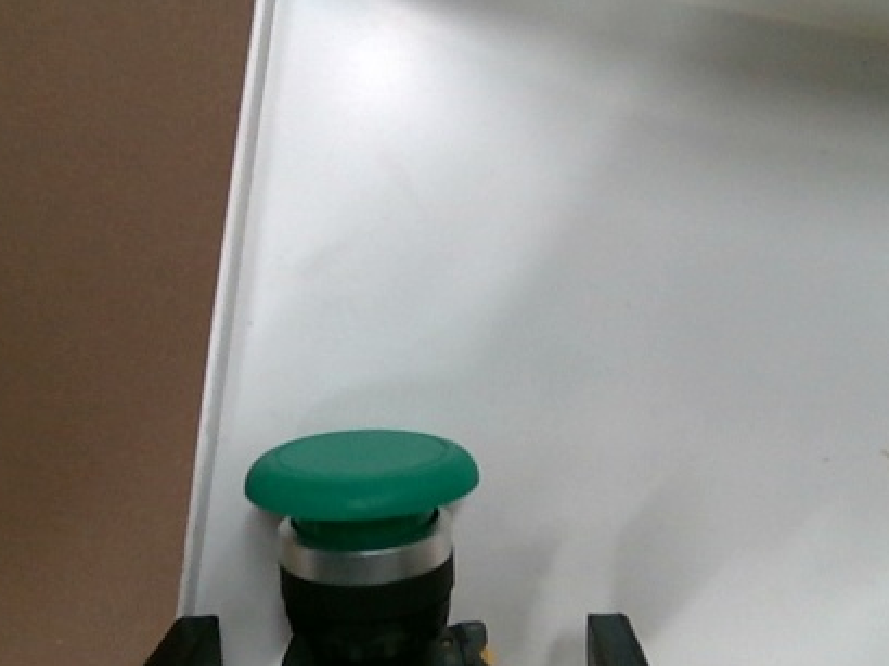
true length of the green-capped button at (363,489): 35 mm
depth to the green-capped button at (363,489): 127 mm
